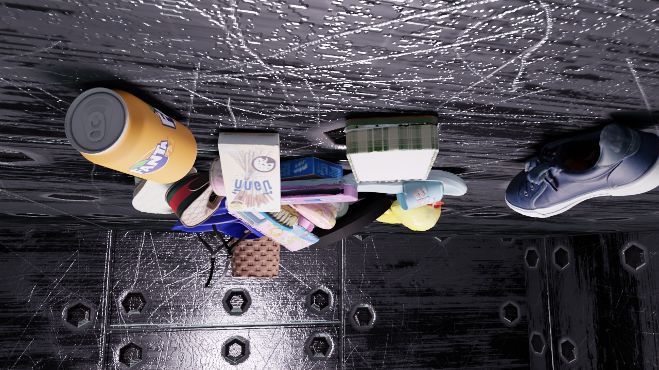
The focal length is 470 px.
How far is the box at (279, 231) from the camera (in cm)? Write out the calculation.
Endpoints: (230, 210), (297, 250)
Real size ~ 16.9 cm
Size in pixels = sqrt((297 - 230)**2 + (250 - 210)**2) = 78 px
Distance from the camera = focal length * real size / size in pixels = 470 * 16.9 / 78 = 101.8 cm
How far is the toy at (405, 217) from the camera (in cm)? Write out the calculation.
Endpoints: (376, 218), (438, 219)
Real size ~ 16.0 cm
Size in pixels = sqrt((438 - 376)**2 + (219 - 218)**2) = 62 px
Distance from the camera = focal length * real size / size in pixels = 470 * 16.0 / 62 = 121.3 cm
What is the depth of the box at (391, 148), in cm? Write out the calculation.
Endpoints: (346, 148), (439, 148)
Real size ~ 12.8 cm
Size in pixels = 439 - 346 = 93 px
Distance from the camera = focal length * real size / size in pixels = 470 * 12.8 / 93 = 64.7 cm
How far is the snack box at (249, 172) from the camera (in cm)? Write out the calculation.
Endpoints: (249, 132), (249, 211)
Real size ~ 11.5 cm
Size in pixels = 211 - 132 = 79 px
Distance from the camera = focal length * real size / size in pixels = 470 * 11.5 / 79 = 68.4 cm
